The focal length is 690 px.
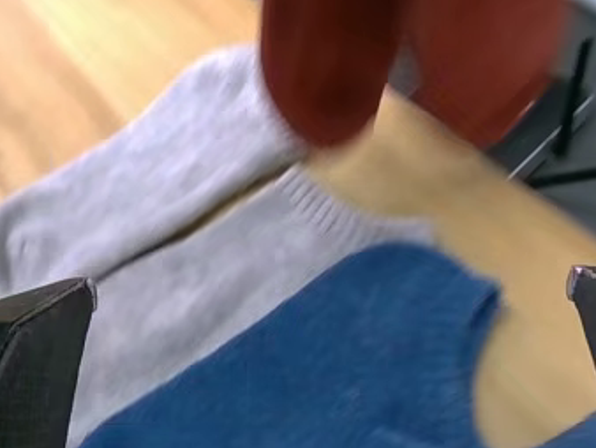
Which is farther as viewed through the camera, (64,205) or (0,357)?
(64,205)

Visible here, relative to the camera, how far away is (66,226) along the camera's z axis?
1.067 ft

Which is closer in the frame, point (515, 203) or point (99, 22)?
point (515, 203)

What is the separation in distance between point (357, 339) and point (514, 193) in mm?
89

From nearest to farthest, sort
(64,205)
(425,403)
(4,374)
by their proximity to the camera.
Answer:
(4,374), (425,403), (64,205)

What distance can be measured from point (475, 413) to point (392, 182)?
0.350ft

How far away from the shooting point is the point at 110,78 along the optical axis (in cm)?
38.5

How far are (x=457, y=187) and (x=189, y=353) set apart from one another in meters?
0.129

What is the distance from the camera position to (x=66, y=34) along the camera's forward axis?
0.418 meters

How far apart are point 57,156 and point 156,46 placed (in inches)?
3.40

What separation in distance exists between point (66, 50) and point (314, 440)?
28.6 centimetres

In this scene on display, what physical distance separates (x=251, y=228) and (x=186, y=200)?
3.8 cm

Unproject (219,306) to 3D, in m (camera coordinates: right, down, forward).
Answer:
(-0.032, 0.034, 0.284)

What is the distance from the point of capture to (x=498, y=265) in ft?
0.864

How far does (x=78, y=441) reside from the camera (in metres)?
0.264

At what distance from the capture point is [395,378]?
0.801ft

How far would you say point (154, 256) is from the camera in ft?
1.004

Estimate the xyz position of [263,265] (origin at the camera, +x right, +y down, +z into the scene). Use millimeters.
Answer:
(-15, 17, 290)

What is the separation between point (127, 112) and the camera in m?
0.365

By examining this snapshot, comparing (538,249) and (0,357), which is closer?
(0,357)

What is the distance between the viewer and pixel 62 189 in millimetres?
340

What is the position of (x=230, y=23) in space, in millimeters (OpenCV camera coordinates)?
(-39, -113, 388)

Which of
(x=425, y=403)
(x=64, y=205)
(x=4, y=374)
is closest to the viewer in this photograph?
(x=4, y=374)
